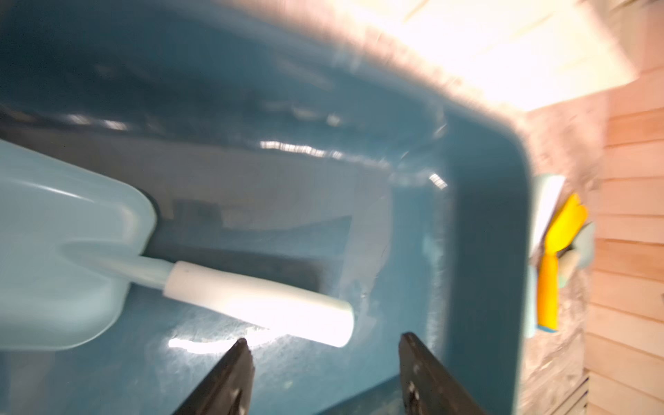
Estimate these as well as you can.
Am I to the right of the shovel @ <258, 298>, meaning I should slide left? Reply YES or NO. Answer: YES
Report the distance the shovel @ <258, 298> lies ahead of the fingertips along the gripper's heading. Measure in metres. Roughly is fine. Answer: 0.03
